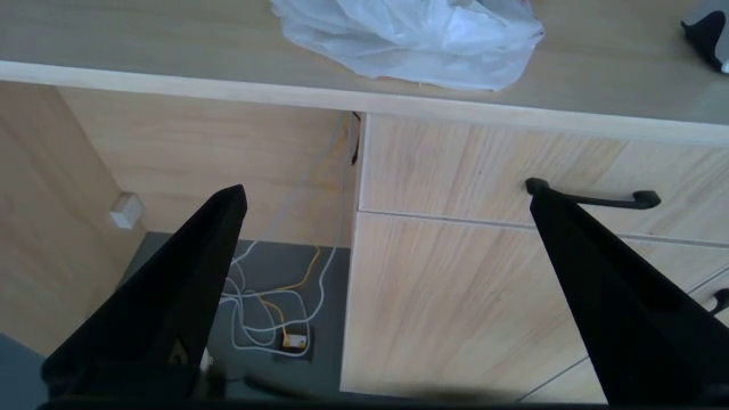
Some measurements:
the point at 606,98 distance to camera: 304 mm
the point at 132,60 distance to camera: 309 mm
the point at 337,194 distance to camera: 1040 mm
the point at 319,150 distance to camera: 926 mm
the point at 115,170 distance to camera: 1030 mm
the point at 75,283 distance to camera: 974 mm
